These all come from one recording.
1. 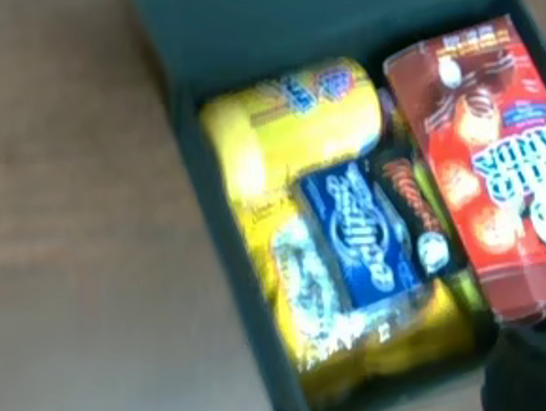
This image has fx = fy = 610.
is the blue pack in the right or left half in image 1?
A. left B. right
B
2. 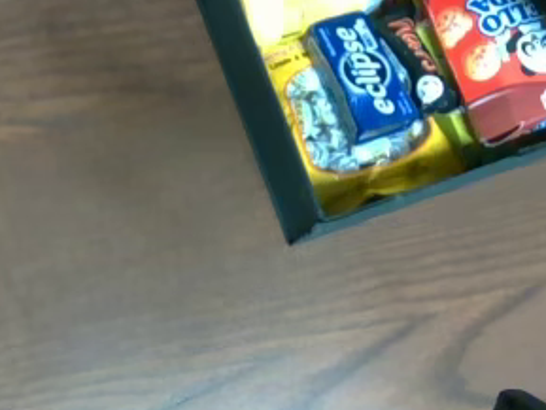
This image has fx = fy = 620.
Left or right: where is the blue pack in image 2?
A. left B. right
B
